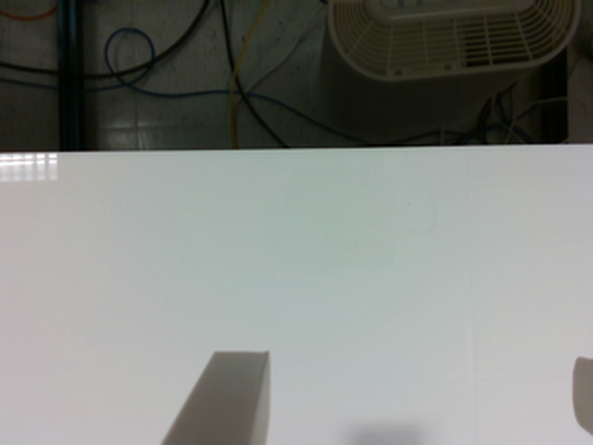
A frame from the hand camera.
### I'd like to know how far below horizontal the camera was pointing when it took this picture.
~89 degrees.

